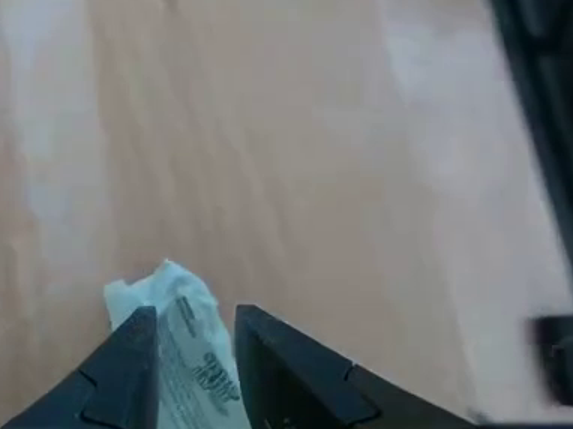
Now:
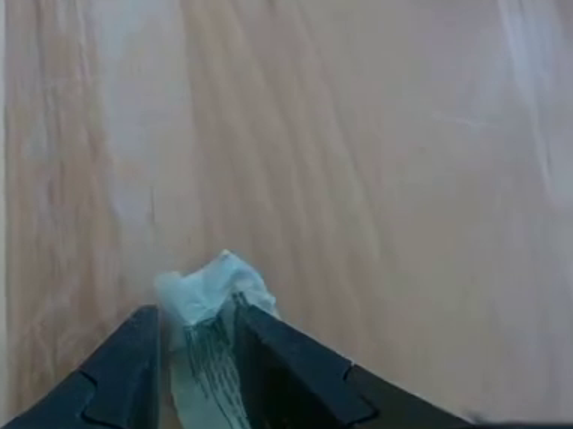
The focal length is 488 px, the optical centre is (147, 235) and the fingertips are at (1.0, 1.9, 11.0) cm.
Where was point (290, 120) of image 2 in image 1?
[191, 120]
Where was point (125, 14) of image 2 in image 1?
[33, 22]
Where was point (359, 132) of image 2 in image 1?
[253, 130]
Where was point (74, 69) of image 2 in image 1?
out of view
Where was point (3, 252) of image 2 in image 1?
out of view
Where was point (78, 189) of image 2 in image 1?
out of view
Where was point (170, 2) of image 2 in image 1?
[76, 11]
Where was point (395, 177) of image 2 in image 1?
[286, 170]
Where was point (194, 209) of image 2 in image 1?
[106, 206]
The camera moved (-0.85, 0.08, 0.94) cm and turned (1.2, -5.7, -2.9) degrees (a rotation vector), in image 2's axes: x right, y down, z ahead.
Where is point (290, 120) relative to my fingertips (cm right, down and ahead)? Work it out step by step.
Same point in image 1: (191, 120)
Lens distortion: small
Without the rotation = (191, 120) rotated by (-1.2, 5.7, 2.9) degrees = (246, 133)
Shift in x = 246 - 290 = -44 px
Pixels from centre = 246 - 147 = 99 px
Depth = (focal length * move right - pixels from centre * move ahead) / shift = (488 * (-0.85) - 99 * 0.94) / (-44) = (-414.8 - 93.06) / (-44) = -507.86 / (-44) = 11.5 cm
Right of the camera = (x - centre x) * depth / focal length = (290 - 147) * 11.5 / 488 = 3.4 cm
Down from the camera = (y - centre y) * depth / focal length = (120 - 235) * 11.5 / 488 = -2.7 cm
Offset = (right, down, depth) - fingertips = (3.4, -2.7, 11.5) - (1.0, 1.9, 11.0) = (2.4, -4.6, 0.5) cm
Between the fingers? no
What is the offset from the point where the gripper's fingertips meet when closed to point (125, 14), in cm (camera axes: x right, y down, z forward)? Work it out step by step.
Same point in image 1: (33, 22)
Lens distortion: small
Without the rotation = (33, 22) rotated by (-1.2, 5.7, 2.9) degrees = (94, 33)
Shift in x = 94 - 125 = -31 px
Pixels from centre = 94 - 147 = -53 px
Depth = (focal length * move right - pixels from centre * move ahead) / shift = (488 * (-0.85) - (-53) * 0.94) / (-31) = (-414.8 - (-49.82)) / (-31) = -364.98 / (-31) = 11.8 cm
Right of the camera = (x - centre x) * depth / focal length = (125 - 147) * 11.8 / 488 = -0.5 cm
Down from the camera = (y - centre y) * depth / focal length = (14 - 235) * 11.8 / 488 = -5.3 cm
Offset = (right, down, depth) - fingertips = (-0.5, -5.3, 11.8) - (1.0, 1.9, 11.0) = (-1.5, -7.2, 0.8) cm
Between the fingers? no
